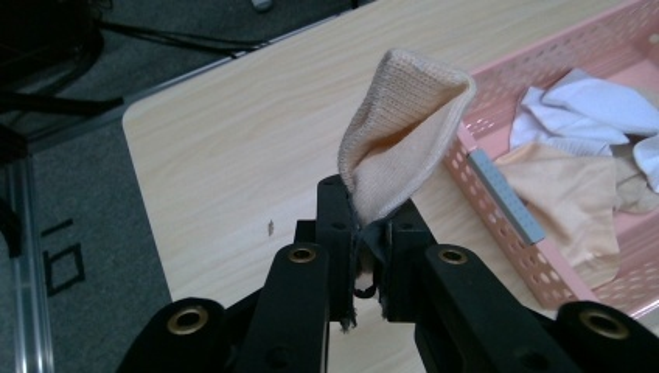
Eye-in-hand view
What's the depth of point (56, 92) in this frame? -> 123.7 cm
Determine whether point (139, 288) is located at a distance greater than 200 cm from the camera. -> nope
point (448, 118) vs point (501, 237), which is further away -> point (501, 237)
In this picture, how far from the camera is point (513, 134)? -> 35.1 cm
Now find how far point (513, 134) is from point (56, 92). -> 152.2 cm
